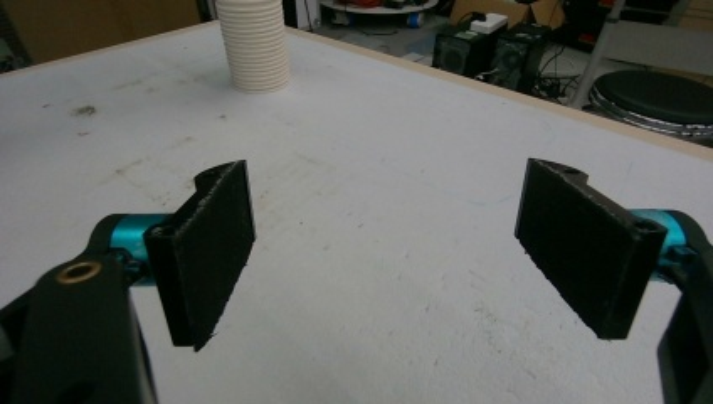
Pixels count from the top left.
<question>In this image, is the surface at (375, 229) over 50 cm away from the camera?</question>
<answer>no</answer>
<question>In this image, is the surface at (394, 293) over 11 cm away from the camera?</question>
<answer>yes</answer>
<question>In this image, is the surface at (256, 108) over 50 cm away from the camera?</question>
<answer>no</answer>
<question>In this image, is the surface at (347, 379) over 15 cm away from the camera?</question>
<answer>yes</answer>
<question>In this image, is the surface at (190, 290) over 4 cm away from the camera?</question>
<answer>yes</answer>
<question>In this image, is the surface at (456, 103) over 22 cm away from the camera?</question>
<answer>yes</answer>
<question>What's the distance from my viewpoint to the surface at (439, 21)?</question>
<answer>The distance between the camera and the surface at (439, 21) comes out to 295.1 cm.</answer>
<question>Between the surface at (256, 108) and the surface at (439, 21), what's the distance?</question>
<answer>In the real scene, the surface at (256, 108) and the surface at (439, 21) are separated by 298.6 cm, point to point.</answer>
